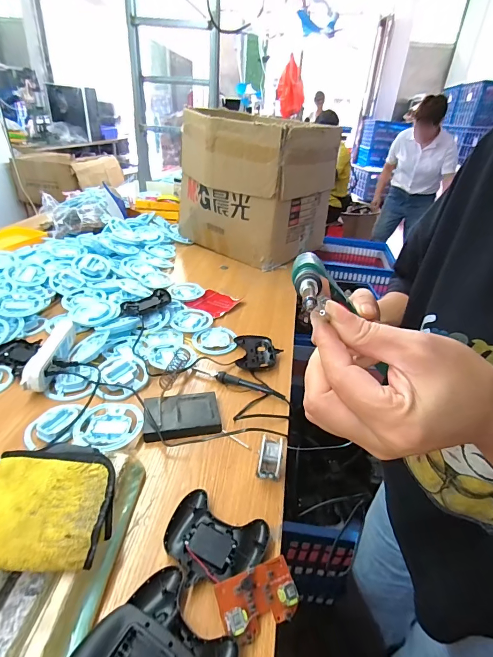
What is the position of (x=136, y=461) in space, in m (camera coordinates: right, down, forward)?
(-0.160, 0.192, 0.510)

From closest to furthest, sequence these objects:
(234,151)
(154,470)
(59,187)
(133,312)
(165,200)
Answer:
(154,470), (133,312), (234,151), (165,200), (59,187)

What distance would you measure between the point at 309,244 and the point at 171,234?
54.7 centimetres

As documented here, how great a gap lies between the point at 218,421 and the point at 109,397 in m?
0.214

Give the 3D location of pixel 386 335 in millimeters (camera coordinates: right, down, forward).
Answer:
(76, 4, 191)

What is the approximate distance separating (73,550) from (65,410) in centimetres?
27.0

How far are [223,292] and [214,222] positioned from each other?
321 millimetres

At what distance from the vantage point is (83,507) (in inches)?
16.53

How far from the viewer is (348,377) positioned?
7.13 inches

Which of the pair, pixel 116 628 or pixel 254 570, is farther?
pixel 254 570

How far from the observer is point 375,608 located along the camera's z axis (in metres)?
0.691

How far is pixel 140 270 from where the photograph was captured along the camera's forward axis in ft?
3.619

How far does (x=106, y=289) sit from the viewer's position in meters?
0.956

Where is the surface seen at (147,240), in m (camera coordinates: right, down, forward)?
(-0.365, -0.325, 1.294)

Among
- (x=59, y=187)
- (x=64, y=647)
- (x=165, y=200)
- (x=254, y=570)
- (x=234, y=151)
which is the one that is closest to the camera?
(x=64, y=647)

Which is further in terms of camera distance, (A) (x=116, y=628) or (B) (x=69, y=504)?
(B) (x=69, y=504)

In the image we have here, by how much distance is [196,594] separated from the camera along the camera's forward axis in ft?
1.311

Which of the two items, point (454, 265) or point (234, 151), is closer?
point (454, 265)

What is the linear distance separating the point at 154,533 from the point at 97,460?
119 mm

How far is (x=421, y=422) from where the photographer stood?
166 mm

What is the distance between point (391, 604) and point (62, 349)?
806 millimetres

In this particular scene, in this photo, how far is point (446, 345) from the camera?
18.0 cm

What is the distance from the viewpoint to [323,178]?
126.2 cm
